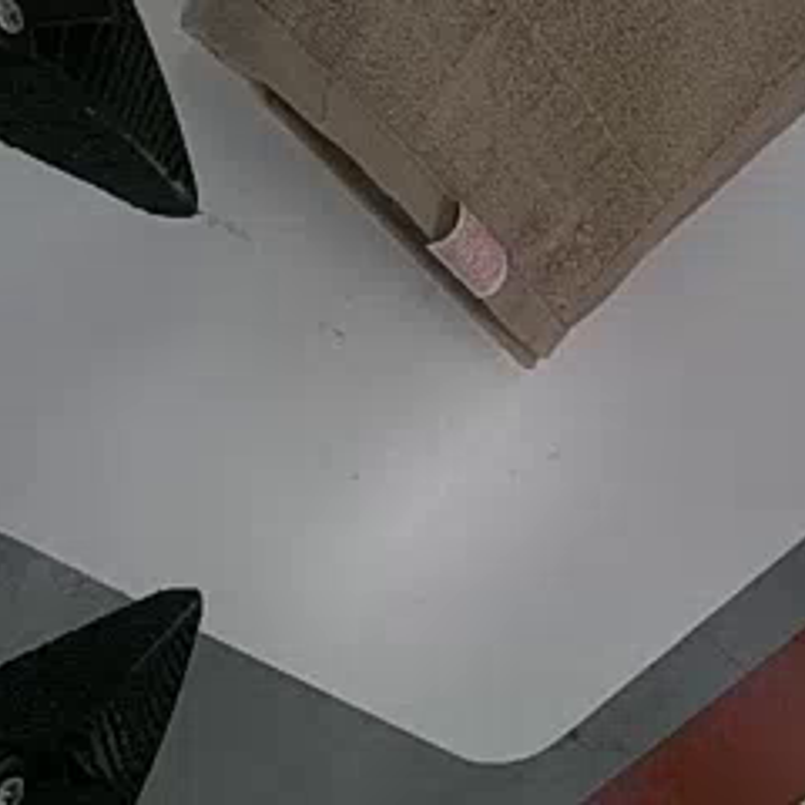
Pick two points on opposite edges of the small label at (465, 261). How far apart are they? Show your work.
True size ≈ 1.7 cm
Edge pixels: (452, 275), (490, 237)
Apparent size = sqrt((490 - 452)^2 + (275 - 237)^2) = 54 px
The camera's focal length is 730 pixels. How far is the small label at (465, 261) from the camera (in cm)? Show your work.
Distance from the camera = focal length * true size / apparent size = 730 * 1.7 / 54 = 23.0 cm
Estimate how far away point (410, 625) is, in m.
0.34
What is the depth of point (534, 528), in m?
0.33
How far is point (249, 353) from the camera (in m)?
0.25
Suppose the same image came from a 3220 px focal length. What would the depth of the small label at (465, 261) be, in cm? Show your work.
Distance from the camera = focal length * true size / apparent size = 3220 * 1.7 / 54 = 101.4 cm
